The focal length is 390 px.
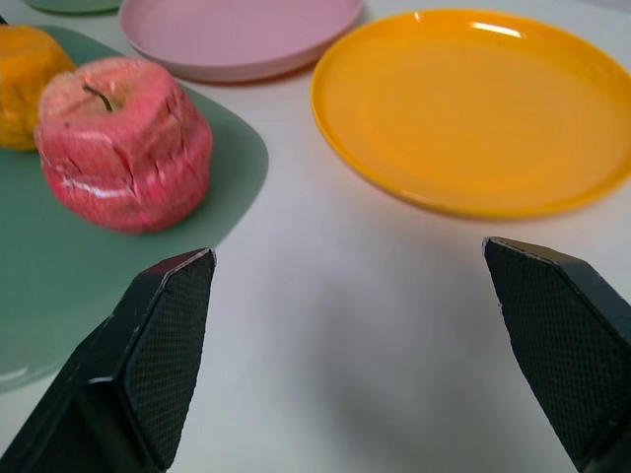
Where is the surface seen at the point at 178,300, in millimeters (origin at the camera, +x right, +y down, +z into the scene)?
(-26, 12, 76)

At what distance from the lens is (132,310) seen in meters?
0.066

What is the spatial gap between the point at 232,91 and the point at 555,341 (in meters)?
0.263

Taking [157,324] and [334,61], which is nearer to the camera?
[157,324]

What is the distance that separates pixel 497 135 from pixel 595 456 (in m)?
0.216

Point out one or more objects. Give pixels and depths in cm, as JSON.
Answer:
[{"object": "apple", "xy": [123, 142], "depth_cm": 15.8}]

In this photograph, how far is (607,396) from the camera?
0.061 metres

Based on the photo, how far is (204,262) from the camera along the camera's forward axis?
0.093 meters

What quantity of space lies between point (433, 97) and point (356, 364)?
191 millimetres

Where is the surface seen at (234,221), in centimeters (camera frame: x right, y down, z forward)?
(-4.1, -0.8, 21.1)

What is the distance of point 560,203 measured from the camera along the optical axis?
0.202 metres

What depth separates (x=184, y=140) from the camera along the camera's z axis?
0.174 metres

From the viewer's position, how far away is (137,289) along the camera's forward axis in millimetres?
71

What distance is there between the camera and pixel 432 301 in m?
0.179

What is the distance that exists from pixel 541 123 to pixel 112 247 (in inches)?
10.47

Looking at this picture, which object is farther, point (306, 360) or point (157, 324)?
point (306, 360)

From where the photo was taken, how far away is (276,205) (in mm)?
218

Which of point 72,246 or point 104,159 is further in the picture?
point 72,246
